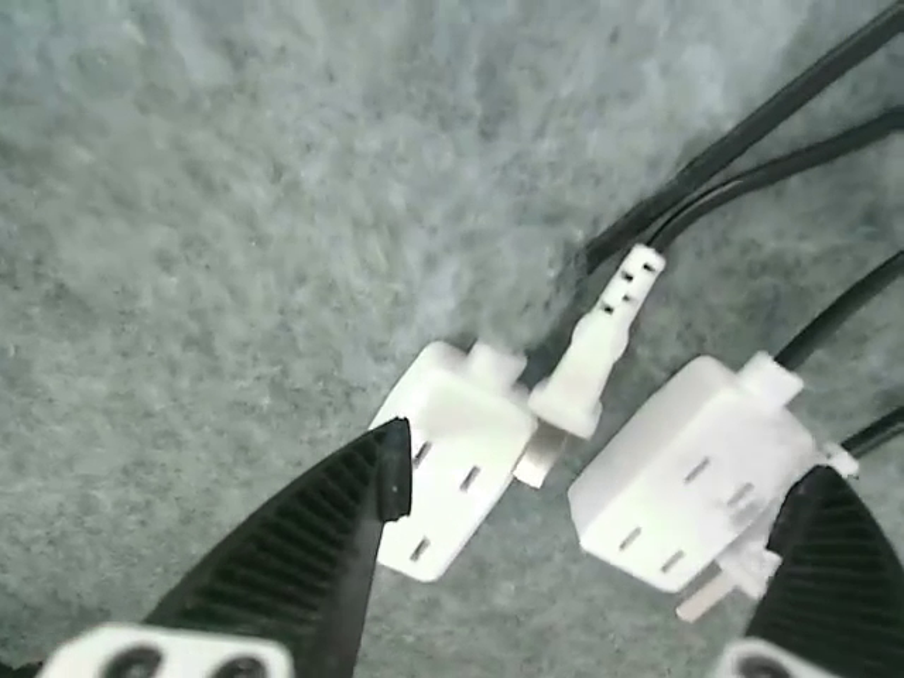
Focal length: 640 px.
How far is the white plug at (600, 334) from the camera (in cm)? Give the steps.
Physical span ≈ 3.9 cm
Edges: (556, 425), (644, 248)
Apparent span = sqrt((644 - 556)^2 + (425 - 248)^2) = 198 px
Depth = focal length * physical span / apparent span = 640 * 3.9 / 198 = 12.6 cm
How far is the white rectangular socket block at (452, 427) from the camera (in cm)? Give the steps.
Physical span ≈ 5.4 cm
Edges: (388, 567), (489, 347)
Apparent span = sqrt((489 - 388)^2 + (567 - 347)^2) = 242 px
Depth = focal length * physical span / apparent span = 640 * 5.4 / 242 = 14.3 cm
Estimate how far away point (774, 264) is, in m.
0.132
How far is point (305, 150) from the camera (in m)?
0.124
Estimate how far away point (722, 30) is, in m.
0.113
